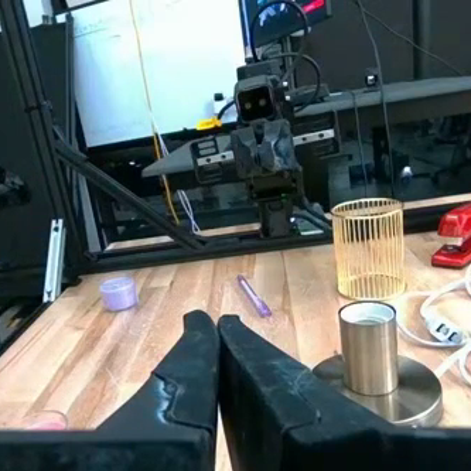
[INFO] the grey metal socket stand at pixel (384, 381) lateral displacement relative to the gripper: 143 millimeters right.
[INFO] the grey metal socket stand at pixel (384, 381) along-axis offset from fingertips: 186 millimeters.
[INFO] up-down alignment to the grey metal socket stand at pixel (384, 381), tool frame: 147 millimeters down.
